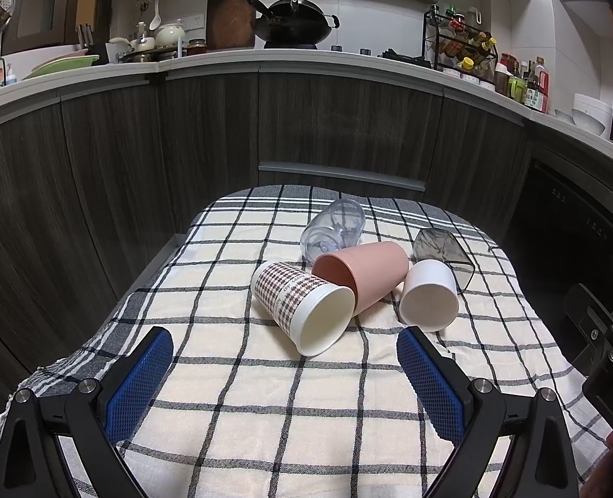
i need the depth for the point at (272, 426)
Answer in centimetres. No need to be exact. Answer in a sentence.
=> The distance from the camera to the point at (272, 426) is 19 cm.
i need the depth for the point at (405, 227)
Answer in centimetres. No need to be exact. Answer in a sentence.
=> The distance from the camera to the point at (405, 227) is 49 cm.
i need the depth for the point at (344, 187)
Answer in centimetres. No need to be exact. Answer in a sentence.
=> The distance from the camera to the point at (344, 187) is 92 cm.
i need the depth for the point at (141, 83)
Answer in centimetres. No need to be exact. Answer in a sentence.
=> The distance from the camera to the point at (141, 83) is 66 cm.
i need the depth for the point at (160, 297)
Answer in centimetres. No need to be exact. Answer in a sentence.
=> The distance from the camera to the point at (160, 297) is 29 cm.
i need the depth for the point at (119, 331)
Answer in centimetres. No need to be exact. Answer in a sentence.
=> The distance from the camera to the point at (119, 331) is 24 cm.
